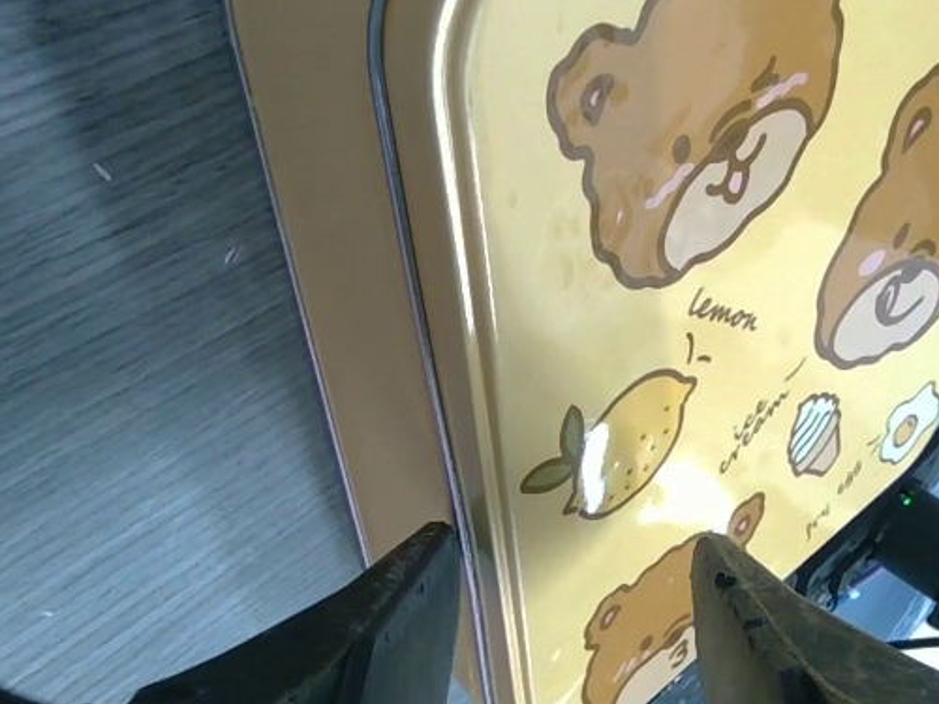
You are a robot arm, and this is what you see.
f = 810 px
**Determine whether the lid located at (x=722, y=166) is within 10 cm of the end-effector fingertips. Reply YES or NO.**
YES

